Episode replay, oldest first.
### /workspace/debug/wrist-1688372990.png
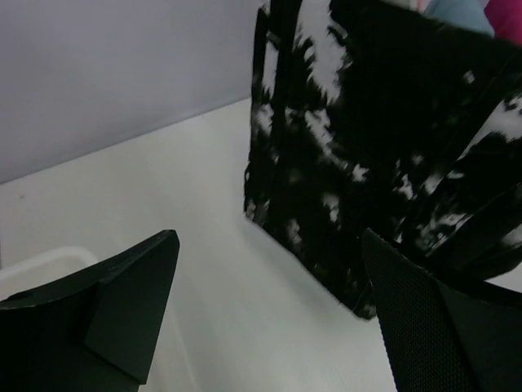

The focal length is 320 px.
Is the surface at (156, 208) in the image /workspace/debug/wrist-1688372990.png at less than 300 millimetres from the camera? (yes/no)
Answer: no
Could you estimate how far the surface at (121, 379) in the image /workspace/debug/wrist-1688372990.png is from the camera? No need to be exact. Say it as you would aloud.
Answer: ninety-six millimetres
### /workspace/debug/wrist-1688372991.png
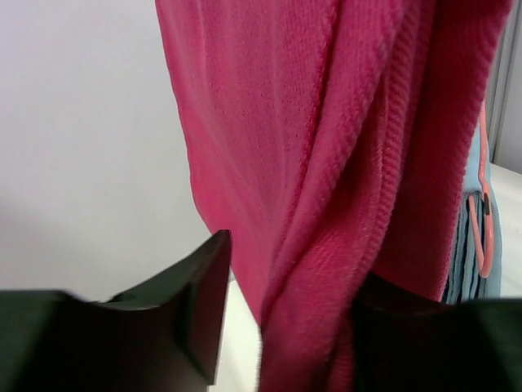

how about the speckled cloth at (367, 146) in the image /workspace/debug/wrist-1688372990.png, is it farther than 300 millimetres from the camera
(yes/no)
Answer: no
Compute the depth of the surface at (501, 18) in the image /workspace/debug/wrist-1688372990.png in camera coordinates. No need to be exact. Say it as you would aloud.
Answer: four hundred sixty-eight millimetres
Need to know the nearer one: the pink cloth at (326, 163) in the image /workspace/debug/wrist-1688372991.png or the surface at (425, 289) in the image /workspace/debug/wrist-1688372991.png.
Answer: the pink cloth at (326, 163) in the image /workspace/debug/wrist-1688372991.png
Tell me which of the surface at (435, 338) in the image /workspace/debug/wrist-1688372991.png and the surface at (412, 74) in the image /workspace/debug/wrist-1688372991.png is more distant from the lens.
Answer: the surface at (412, 74) in the image /workspace/debug/wrist-1688372991.png
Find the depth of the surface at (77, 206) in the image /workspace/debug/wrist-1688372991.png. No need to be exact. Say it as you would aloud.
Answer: five hundred millimetres
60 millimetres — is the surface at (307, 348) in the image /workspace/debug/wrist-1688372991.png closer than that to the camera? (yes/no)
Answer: no
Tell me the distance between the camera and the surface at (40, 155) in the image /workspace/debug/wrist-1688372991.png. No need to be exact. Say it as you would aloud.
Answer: four hundred fifty-two millimetres
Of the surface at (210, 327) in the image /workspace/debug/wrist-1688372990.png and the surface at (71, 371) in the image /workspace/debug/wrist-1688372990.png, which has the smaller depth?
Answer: the surface at (71, 371) in the image /workspace/debug/wrist-1688372990.png
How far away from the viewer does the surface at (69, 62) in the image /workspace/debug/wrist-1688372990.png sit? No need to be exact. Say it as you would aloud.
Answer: four hundred ninety-five millimetres
